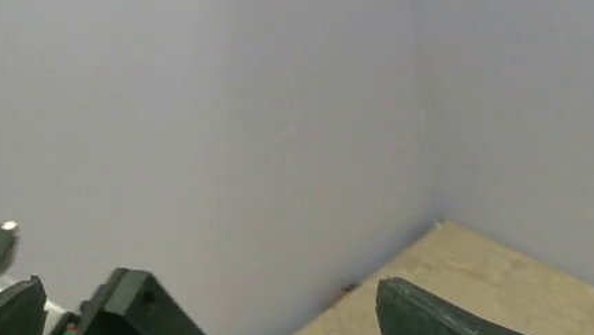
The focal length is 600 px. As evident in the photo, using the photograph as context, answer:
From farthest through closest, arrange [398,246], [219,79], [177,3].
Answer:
[398,246], [219,79], [177,3]

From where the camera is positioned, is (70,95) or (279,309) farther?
(279,309)

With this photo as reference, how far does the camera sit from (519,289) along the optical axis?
90.1 centimetres

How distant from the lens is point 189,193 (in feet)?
2.478

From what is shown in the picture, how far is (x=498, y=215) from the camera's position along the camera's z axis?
96.3 centimetres

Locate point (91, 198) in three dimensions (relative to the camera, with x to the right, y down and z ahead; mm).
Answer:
(-242, 37, 675)

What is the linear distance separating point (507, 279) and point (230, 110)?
48.7 cm

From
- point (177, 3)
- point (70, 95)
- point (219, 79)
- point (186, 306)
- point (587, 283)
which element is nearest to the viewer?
point (70, 95)

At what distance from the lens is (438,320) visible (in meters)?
0.112

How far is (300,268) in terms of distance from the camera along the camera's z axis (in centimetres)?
91.7

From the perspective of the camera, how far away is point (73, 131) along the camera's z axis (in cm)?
63.8

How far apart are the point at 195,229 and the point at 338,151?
0.248m

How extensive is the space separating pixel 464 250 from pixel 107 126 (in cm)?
60.7

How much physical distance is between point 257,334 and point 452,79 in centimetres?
47.4

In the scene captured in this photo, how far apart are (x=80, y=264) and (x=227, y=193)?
8.34 inches

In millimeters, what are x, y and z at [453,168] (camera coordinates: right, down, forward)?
(246, 1, 991)

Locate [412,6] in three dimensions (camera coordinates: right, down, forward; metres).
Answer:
(0.165, -0.235, 0.886)

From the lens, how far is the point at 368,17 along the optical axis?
847mm

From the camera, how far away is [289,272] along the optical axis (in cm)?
90.6

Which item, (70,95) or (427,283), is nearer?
(70,95)

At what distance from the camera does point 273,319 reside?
913mm

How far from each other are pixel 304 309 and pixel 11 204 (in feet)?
1.624

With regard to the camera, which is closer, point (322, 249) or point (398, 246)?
point (322, 249)
